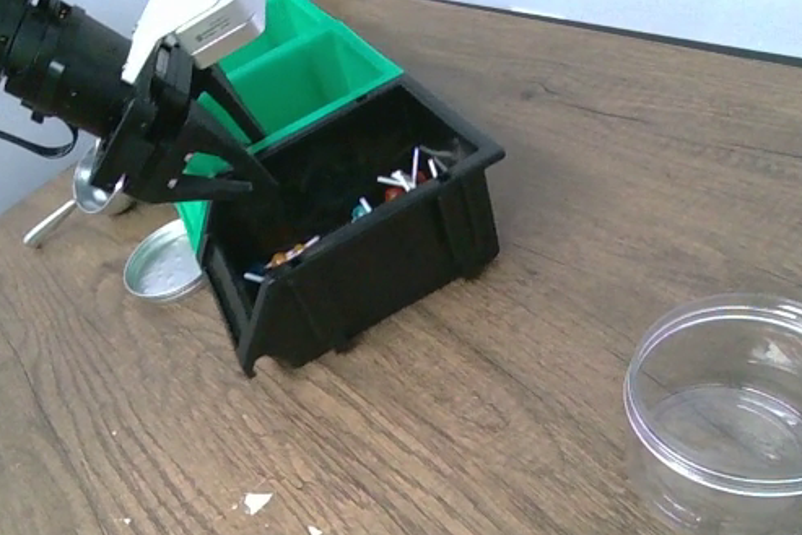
The black plastic bin at pixel (x=368, y=267) appears at a camera distance of 35.4 cm.
The green plastic bin at pixel (x=308, y=65) appears at a camera distance of 48.3 cm.
The round metal lid appears at a camera distance of 49.4 cm.
Taking its longest dimension, the black plastic bin at pixel (x=368, y=267) measures about 18.9 cm.
Side to side, the width of the black plastic bin at pixel (x=368, y=267) is about 13.1 cm.
